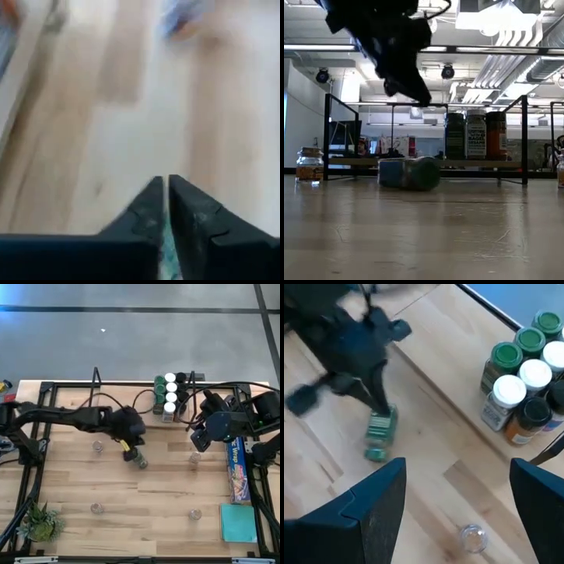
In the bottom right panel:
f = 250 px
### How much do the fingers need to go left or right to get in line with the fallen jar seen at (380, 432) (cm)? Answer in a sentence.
It's 11.2 cm left.

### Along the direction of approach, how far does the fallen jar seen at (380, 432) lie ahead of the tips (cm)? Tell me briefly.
Estimated 32.4 cm.

